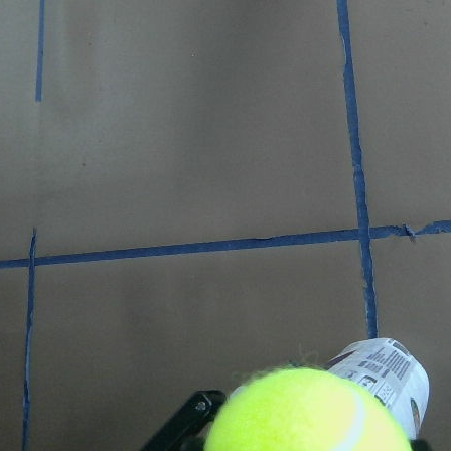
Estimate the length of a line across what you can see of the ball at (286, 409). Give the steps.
True size ≈ 5.7 cm
Edge pixels: (219, 409), (386, 409)
Apparent size = 386 - 219 = 167 px
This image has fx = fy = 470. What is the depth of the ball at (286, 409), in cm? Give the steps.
Depth = focal length · true size / apparent size = 470 · 5.7 / 167 = 16.0 cm
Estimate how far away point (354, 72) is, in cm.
44.4
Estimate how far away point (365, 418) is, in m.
0.149
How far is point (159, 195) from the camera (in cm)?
50.8
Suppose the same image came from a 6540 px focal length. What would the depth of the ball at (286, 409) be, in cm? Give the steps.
Depth = focal length · true size / apparent size = 6540 · 5.7 / 167 = 223.2 cm
